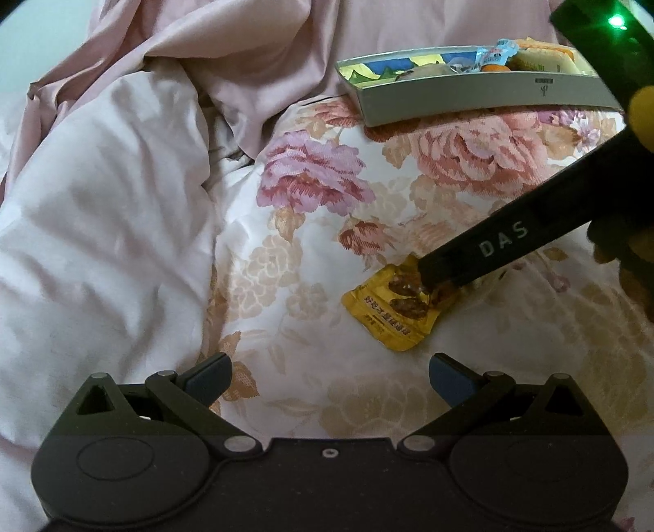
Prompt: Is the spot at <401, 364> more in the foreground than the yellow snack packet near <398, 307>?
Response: Yes

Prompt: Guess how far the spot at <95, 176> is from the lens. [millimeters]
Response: 137

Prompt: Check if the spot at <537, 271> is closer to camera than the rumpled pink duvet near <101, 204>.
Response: No

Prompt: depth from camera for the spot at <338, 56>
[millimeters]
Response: 417

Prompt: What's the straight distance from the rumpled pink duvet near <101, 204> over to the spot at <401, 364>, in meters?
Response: 0.201

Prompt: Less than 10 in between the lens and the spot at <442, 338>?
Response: Yes

